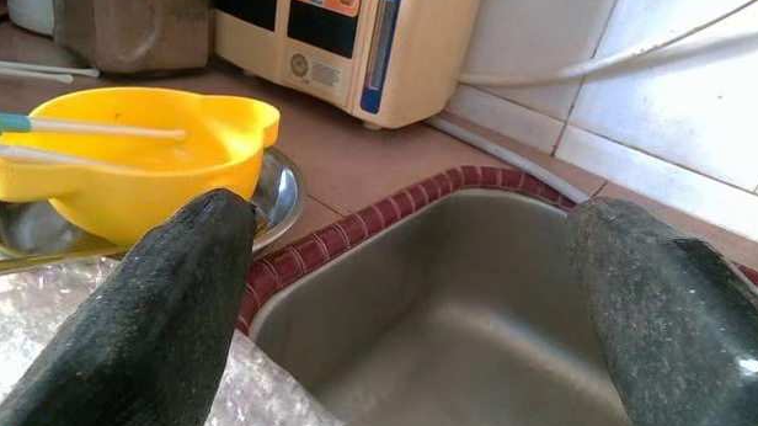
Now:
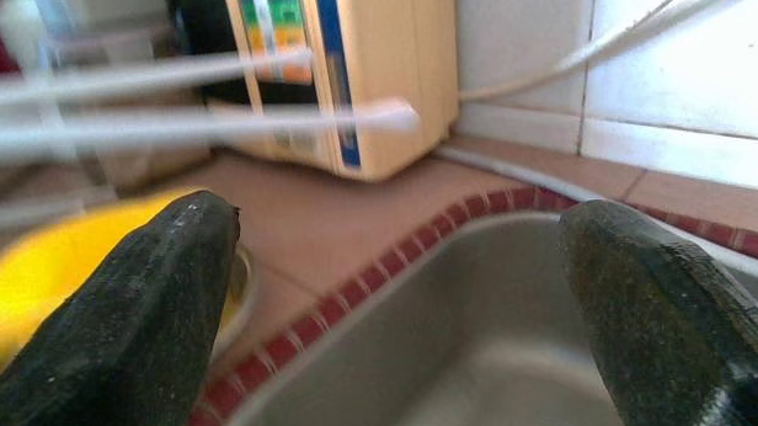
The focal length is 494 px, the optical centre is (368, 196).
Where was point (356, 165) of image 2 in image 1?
[373, 110]
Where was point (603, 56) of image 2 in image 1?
[601, 74]
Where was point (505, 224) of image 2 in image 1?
[492, 196]
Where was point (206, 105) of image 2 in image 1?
[216, 9]
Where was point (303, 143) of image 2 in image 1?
[323, 75]
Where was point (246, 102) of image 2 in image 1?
[269, 18]
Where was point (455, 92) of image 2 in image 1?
[458, 73]
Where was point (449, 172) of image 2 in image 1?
[443, 141]
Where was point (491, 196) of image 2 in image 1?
[484, 171]
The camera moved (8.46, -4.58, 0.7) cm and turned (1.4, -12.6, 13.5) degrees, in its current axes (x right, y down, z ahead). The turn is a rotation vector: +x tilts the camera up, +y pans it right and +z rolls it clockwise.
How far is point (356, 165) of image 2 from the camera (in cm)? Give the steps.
Same point in image 1: (373, 110)
Lens distortion: small
With the camera's turn undone = (373, 110) rotated by (-1.4, 12.6, -13.5) degrees = (463, 109)
Disparity in x = 463 − 356 = 107 px
Pixels from centre = 463 − 368 = 95 px
Depth = (focal length × move right − pixels from centre × move ahead) / disparity = (494 × 8.46 − 95 × 0.7) / 107 = (4179.24 − 66.5) / 107 = 4112.74 / 107 = 38.4 cm
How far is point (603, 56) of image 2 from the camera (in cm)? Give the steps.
Same point in image 1: (601, 74)
Lens distortion: small
With the camera's turn undone = (601, 74) rotated by (-1.4, 12.6, -13.5) degrees = (707, 0)
Disparity in x = 707 − 603 = 104 px
Pixels from centre = 707 − 368 = 339 px
Depth = (focal length × move right − pixels from centre × move ahead) / disparity = (494 × 8.46 − 339 × 0.7) / 104 = (4179.24 − 237.3) / 104 = 3941.94 / 104 = 37.9 cm
